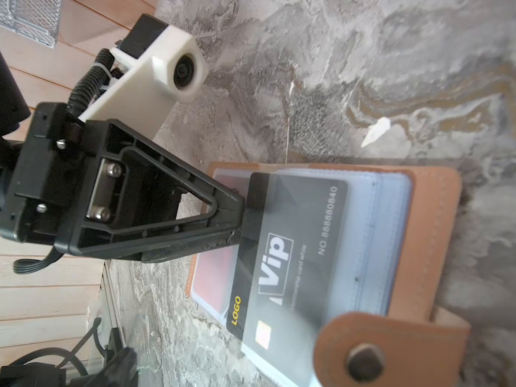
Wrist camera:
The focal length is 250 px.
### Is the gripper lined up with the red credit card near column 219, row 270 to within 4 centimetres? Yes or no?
Yes.

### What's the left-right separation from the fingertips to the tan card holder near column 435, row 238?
Right 6.2 centimetres.

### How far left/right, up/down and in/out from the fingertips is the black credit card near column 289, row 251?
Right 2.2 centimetres / up 2.2 centimetres / forward 3.8 centimetres.

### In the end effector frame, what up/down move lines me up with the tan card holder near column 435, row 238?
Up 4.7 centimetres.

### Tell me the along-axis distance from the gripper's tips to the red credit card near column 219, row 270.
Roughly 7.0 centimetres.

